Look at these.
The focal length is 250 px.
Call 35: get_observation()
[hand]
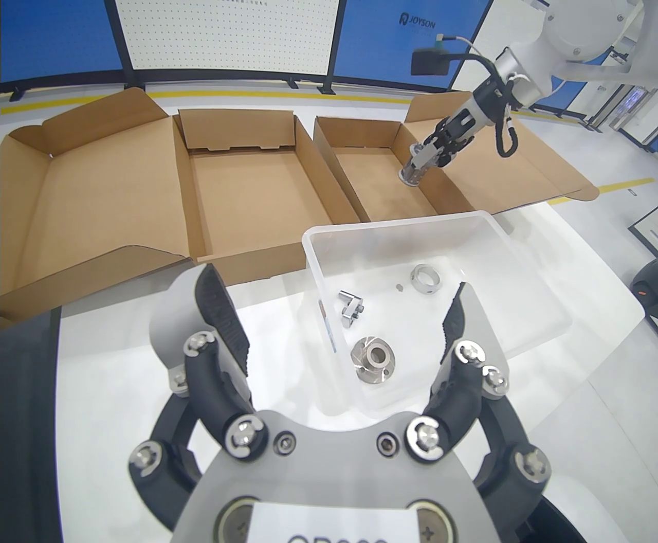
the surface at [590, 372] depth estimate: 36.6 centimetres
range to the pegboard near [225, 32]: 144.3 centimetres
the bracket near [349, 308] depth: 33.3 centimetres
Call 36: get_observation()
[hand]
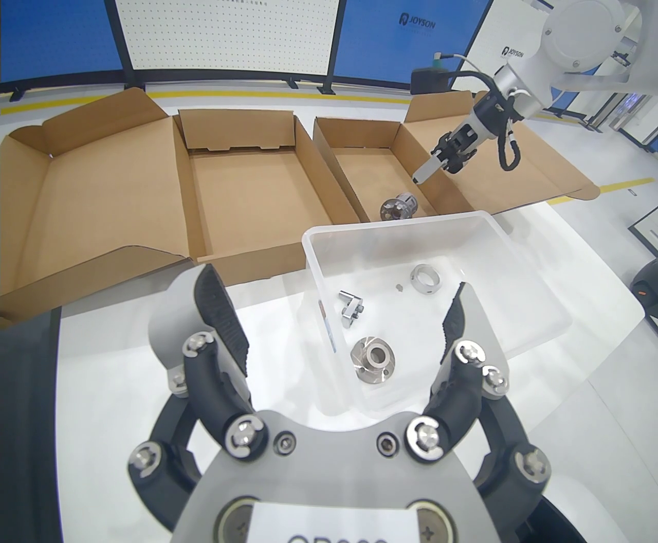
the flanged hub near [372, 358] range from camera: 30.5 centimetres
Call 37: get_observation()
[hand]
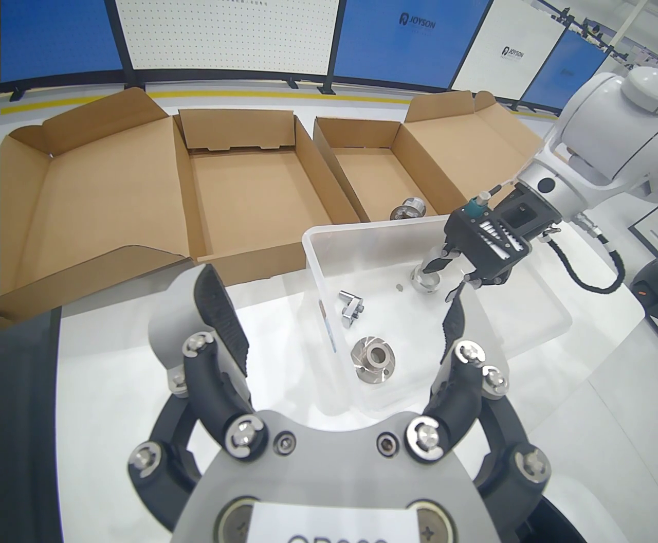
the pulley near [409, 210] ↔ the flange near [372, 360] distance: 25.5 centimetres
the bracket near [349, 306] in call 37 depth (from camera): 33.5 centimetres
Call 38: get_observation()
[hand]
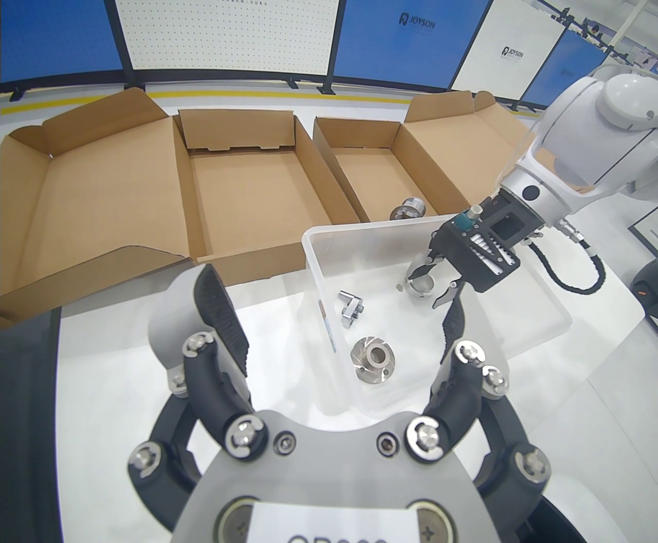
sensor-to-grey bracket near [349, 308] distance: 33.4 centimetres
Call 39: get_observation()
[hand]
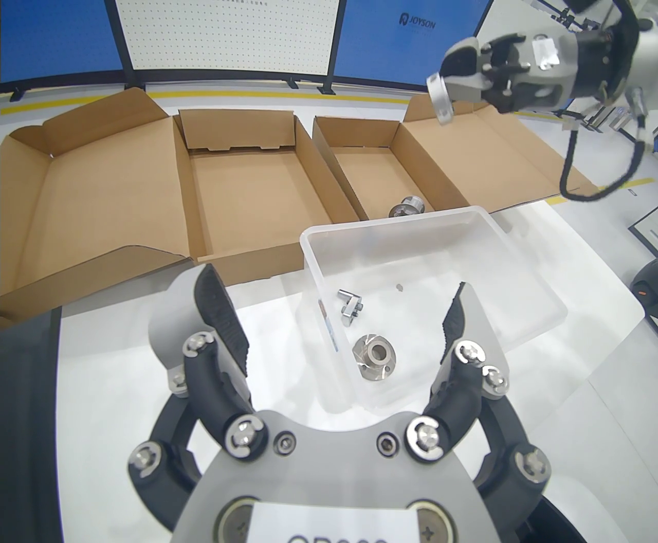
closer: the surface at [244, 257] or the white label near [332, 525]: the white label near [332, 525]
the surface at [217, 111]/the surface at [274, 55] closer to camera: the surface at [217, 111]
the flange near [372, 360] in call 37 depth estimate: 30.0 centimetres
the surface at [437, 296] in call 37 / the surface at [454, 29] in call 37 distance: 244.0 centimetres
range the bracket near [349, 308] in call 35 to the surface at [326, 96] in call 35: 207.7 centimetres
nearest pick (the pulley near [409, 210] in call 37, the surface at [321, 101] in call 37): the pulley near [409, 210] in call 37
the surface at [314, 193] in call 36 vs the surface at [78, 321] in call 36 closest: the surface at [78, 321] in call 36
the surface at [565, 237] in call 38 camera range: 55.3 centimetres
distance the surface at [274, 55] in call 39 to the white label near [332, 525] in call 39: 226.5 centimetres
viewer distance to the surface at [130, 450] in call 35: 22.3 centimetres
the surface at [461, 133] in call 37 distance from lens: 53.8 centimetres
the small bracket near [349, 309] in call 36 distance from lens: 33.3 centimetres
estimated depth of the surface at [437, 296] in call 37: 38.7 centimetres
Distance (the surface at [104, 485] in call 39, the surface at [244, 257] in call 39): 25.9 centimetres
